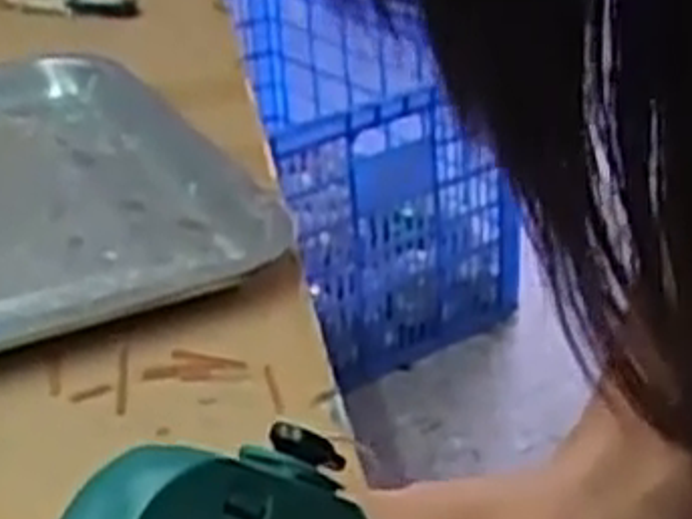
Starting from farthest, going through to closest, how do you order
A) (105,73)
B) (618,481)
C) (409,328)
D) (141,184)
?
(409,328), (105,73), (141,184), (618,481)

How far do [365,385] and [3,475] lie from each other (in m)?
1.487

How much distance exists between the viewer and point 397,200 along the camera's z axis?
1986 mm

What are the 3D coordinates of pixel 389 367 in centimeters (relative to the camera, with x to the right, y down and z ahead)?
(6.3, 15.6, 202.1)

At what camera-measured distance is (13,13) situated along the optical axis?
957 mm

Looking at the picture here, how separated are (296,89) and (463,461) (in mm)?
544

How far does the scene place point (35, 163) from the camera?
70.9 centimetres

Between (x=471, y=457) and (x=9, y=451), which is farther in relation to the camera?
(x=471, y=457)

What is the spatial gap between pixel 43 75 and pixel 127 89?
0.066 metres

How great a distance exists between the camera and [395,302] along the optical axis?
2058 mm

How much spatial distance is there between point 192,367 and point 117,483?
0.291 m

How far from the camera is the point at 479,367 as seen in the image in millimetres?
2025

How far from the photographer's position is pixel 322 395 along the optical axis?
503 mm

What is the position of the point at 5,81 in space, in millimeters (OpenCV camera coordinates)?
(-196, -102, 790)

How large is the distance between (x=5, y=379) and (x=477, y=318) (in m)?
1.616

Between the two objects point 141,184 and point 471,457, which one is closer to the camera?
point 141,184

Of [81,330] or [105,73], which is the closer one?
[81,330]

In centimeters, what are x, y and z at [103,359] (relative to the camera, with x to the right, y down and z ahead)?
(-9.2, 3.8, 52.7)

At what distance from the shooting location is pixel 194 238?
62.7cm

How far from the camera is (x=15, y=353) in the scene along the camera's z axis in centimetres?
52.6

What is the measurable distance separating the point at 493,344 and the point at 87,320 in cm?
154.7

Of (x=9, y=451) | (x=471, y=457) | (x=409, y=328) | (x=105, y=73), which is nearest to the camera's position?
(x=9, y=451)

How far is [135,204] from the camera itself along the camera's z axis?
2.127 ft
